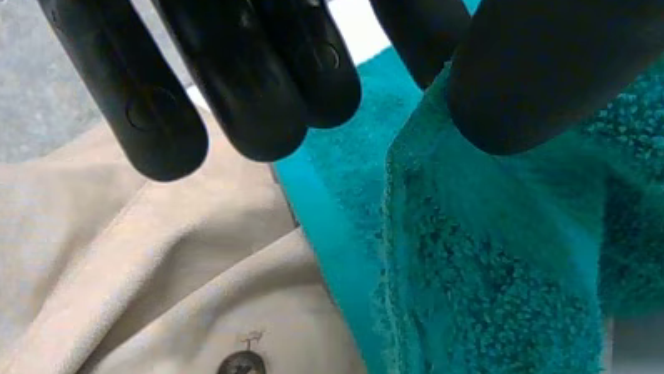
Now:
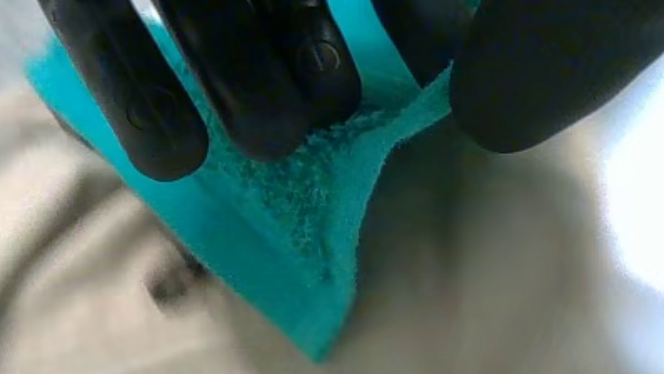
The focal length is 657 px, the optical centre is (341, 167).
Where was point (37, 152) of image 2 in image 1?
[139, 225]
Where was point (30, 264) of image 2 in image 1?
[123, 330]
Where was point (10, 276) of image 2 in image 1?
[106, 337]
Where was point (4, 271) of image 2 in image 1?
[101, 332]
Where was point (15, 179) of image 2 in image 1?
[119, 248]
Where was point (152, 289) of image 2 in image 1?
[218, 373]
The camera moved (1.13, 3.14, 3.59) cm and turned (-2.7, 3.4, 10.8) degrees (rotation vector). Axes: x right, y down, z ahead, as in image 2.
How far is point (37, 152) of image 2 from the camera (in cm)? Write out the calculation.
In image 1: (139, 225)
Lens distortion: small
Corrected for the turn = (139, 225) rotated by (2.7, -3.4, -10.8) degrees = (109, 236)
Parallax in y = 236 - 152 = 84 px
Pixels from centre = 236 - 167 = 69 px
Depth = (focal length * move down - pixels from centre * move ahead) / parallax = (657 * 3.14 - 69 * 3.59) / 84 = (2062.98 - 247.71) / 84 = 1815.27 / 84 = 21.6 cm
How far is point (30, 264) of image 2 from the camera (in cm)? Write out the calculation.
In image 1: (123, 330)
Lens distortion: small
Corrected for the turn = (123, 330) rotated by (2.7, -3.4, -10.8) degrees = (114, 342)
Parallax in x = 114 - 30 = 84 px
Pixels from centre = 114 - 341 = -227 px
Depth = (focal length * move right - pixels from centre * move ahead) / parallax = (657 * 1.13 - (-227) * 3.59) / 84 = (742.41 - (-814.93)) / 84 = 1557.34 / 84 = 18.5 cm
